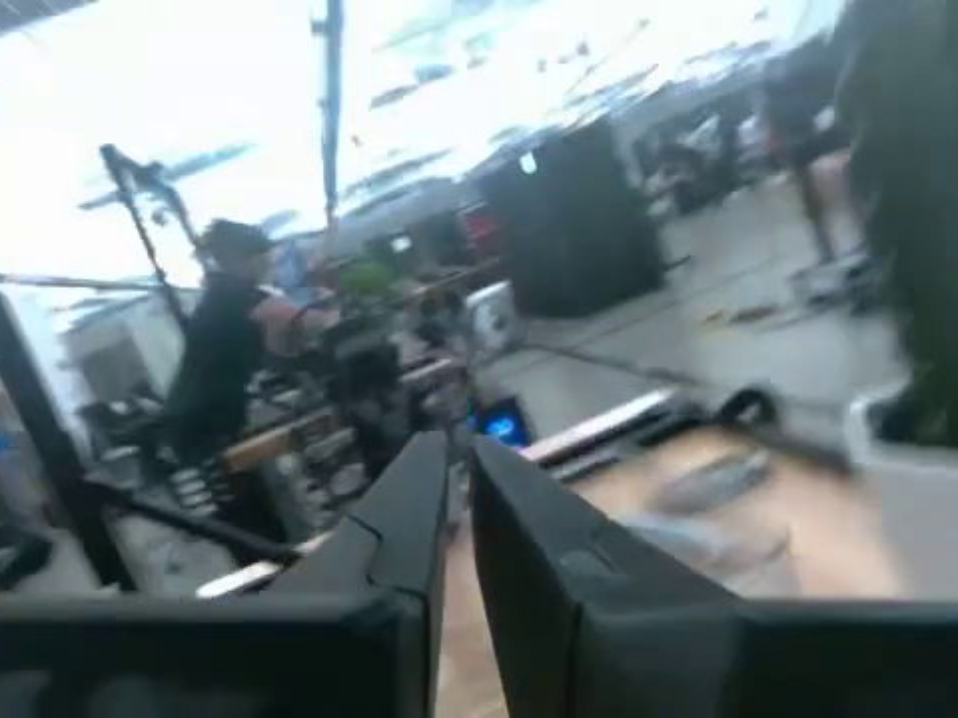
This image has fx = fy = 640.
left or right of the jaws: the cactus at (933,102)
Right
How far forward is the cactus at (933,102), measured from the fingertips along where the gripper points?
184 mm
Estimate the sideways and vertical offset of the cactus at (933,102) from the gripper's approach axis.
Right 206 mm, up 61 mm
